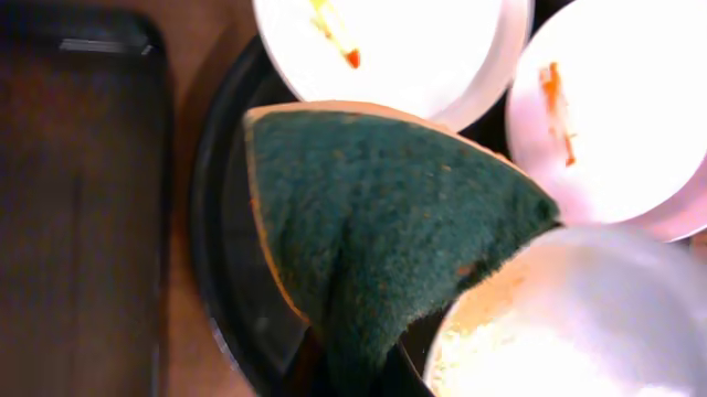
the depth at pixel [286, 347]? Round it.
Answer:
23 centimetres
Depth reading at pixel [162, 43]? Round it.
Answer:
23 centimetres
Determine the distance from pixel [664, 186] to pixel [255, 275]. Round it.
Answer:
32 centimetres
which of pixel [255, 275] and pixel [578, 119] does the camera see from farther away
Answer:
pixel [578, 119]
